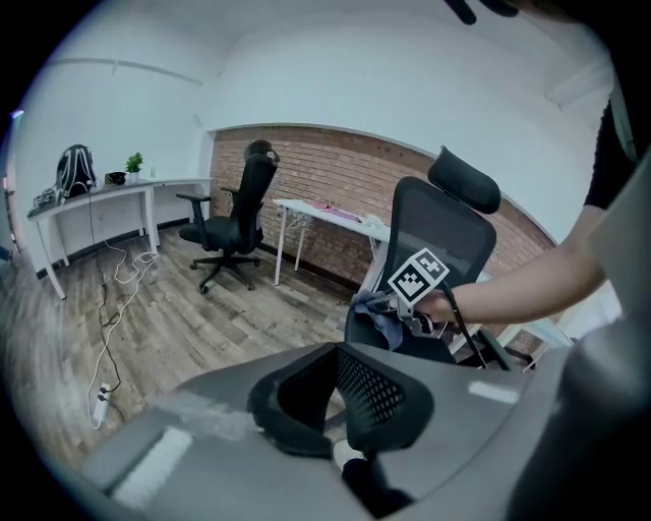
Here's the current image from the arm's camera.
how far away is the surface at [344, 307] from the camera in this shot 133.5 cm
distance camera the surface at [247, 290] 116.8 cm
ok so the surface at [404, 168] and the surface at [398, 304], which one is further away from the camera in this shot The surface at [404, 168]
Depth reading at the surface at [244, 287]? 118.5 cm
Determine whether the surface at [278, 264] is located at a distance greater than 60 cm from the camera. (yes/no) Yes
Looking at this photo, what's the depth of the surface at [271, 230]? 167.8 cm
